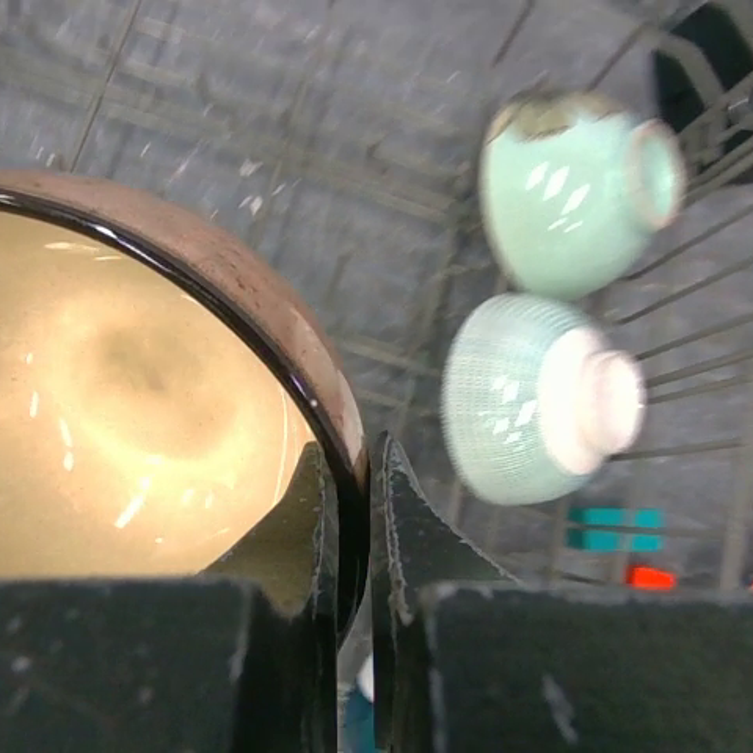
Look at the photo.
need width of the mint green bowl near (582, 171)
(in millimeters) A rough figure will do. Reply in plain English.
The mint green bowl near (582, 171) is roughly 105 mm across.
Compare the depth of the tan bowl near (29, 380) and the mint green bowl near (582, 171); which is closer to the camera? Reply in plain English.
Measured from the camera, the closer of the tan bowl near (29, 380) and the mint green bowl near (582, 171) is the tan bowl.
